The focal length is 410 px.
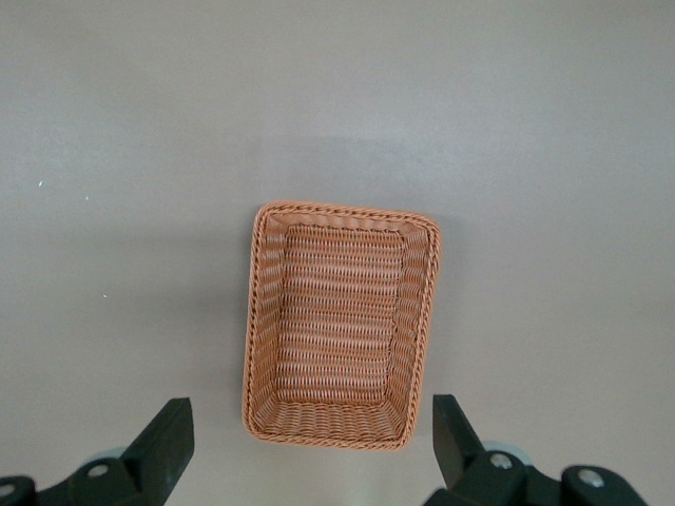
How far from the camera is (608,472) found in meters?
0.096

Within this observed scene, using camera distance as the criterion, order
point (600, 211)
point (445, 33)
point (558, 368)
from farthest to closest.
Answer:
point (558, 368), point (600, 211), point (445, 33)

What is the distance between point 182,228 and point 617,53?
2.115 ft

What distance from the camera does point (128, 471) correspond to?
10.9cm

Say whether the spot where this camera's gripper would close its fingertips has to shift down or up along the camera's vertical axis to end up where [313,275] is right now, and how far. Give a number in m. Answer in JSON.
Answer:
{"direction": "up", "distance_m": 0.029}

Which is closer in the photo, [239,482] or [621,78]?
[621,78]

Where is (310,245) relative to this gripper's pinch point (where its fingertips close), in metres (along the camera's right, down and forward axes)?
(-0.031, -0.073, 0.419)

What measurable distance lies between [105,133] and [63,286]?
0.769 ft

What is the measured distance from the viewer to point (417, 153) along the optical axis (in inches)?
22.37

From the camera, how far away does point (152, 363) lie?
0.620m

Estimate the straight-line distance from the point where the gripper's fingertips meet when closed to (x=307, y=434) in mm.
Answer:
460

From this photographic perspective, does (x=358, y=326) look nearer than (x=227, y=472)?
Yes

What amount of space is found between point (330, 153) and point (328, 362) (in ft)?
1.006

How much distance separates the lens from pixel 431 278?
0.528 meters

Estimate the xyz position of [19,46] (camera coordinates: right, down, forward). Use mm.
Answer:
(-430, -279, 544)

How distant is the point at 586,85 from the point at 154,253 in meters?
0.650

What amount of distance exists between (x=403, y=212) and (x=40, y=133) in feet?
1.686

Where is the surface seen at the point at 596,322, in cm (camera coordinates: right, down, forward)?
(38.6, 10.2, 60.9)

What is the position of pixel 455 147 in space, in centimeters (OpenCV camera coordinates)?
(16.0, -15.0, 56.6)

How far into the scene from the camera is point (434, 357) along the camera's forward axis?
2.031ft

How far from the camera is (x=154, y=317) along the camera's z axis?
1.996 ft

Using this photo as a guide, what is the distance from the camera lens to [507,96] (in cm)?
55.5

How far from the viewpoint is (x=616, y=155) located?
56.7cm

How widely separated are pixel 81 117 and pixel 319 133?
0.329 meters

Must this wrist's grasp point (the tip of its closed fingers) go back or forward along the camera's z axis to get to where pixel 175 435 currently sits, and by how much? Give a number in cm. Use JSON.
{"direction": "back", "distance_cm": 3.1}

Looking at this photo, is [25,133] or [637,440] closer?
[25,133]

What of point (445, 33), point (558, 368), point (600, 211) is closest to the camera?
point (445, 33)
